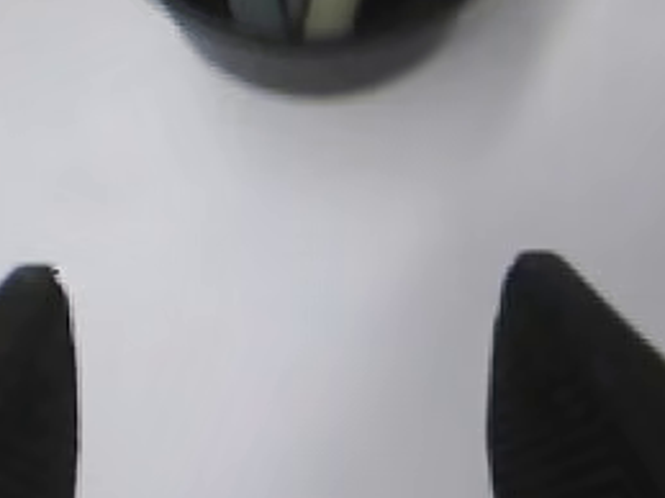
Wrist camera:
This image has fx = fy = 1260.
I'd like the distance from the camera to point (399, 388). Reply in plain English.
Around 30.1 cm.
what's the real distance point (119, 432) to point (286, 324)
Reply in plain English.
About 4.6 cm apart.
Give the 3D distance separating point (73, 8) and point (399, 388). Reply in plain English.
approx 12.0 cm
